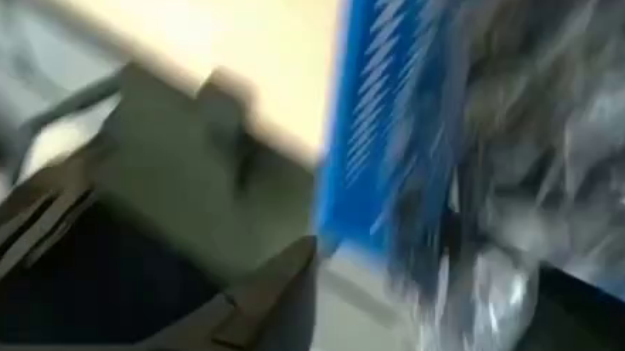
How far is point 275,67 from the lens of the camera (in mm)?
213

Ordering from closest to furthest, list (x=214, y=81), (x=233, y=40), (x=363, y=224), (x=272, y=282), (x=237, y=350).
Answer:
(x=237, y=350) → (x=272, y=282) → (x=363, y=224) → (x=233, y=40) → (x=214, y=81)

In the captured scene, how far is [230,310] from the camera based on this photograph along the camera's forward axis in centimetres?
7.0

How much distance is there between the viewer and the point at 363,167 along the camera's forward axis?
15.5 centimetres

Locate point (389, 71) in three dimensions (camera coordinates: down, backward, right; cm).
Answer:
(-3.0, -13.0, 2.2)

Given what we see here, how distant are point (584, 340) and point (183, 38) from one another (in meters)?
0.218

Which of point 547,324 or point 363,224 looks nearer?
point 547,324

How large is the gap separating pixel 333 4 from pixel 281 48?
3.7cm

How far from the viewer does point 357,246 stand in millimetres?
175

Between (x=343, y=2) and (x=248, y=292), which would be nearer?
(x=248, y=292)

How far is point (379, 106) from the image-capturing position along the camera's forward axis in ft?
0.455

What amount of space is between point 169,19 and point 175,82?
4.1cm

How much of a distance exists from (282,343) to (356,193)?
0.301 feet

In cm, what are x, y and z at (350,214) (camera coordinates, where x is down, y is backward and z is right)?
(1.4, -16.7, 1.4)

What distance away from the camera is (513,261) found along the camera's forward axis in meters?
0.086

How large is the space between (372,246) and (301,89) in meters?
0.084

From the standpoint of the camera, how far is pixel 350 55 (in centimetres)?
12.3

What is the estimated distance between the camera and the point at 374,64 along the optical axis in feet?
0.419

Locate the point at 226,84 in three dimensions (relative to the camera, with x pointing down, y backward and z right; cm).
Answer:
(-4.7, -23.9, -4.4)

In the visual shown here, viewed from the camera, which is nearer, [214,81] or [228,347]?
[228,347]

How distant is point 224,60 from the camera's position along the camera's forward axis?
22.8 centimetres

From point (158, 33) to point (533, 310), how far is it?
22.1 cm

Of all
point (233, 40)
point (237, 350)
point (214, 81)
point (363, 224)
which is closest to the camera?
point (237, 350)
